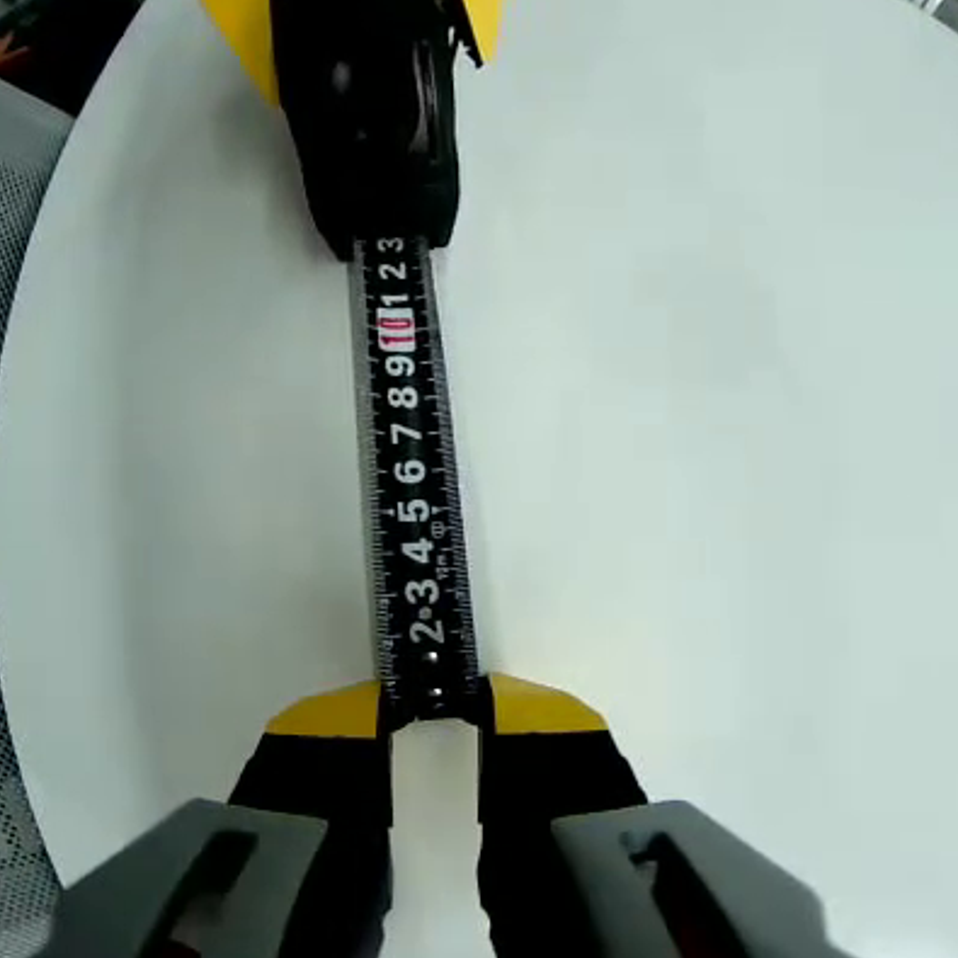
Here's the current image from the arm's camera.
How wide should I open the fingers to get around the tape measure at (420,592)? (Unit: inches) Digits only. 0.9
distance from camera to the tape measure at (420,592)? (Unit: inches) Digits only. 4.7
